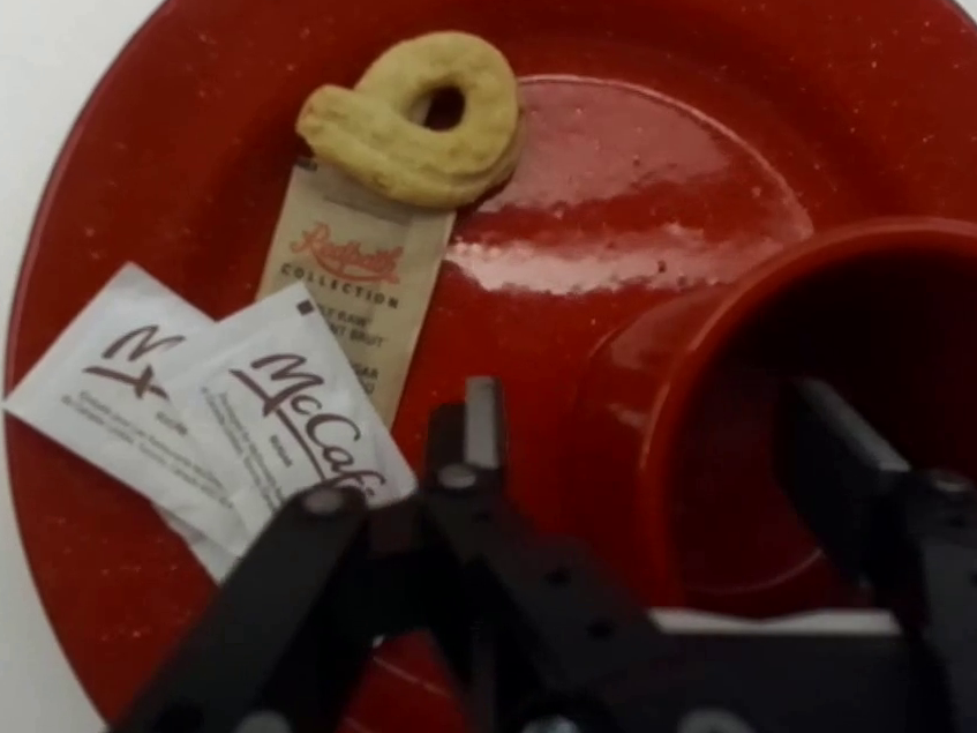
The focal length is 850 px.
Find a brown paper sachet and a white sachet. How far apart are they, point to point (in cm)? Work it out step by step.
Brown paper sachet: at (358, 244), depth ≈ 20.7 cm
White sachet: at (291, 434), depth ≈ 19.5 cm
Gap across the image ≈ 4.7 cm
Depth gap = 20.7 - 19.5 = 1.2 cm
Straight-line distance = √(gap across the image² + depth gap²) = √(4.7² + 1.2²) = 4.9 cm
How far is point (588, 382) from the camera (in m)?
0.202
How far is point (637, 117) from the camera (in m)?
0.217
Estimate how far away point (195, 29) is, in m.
0.194
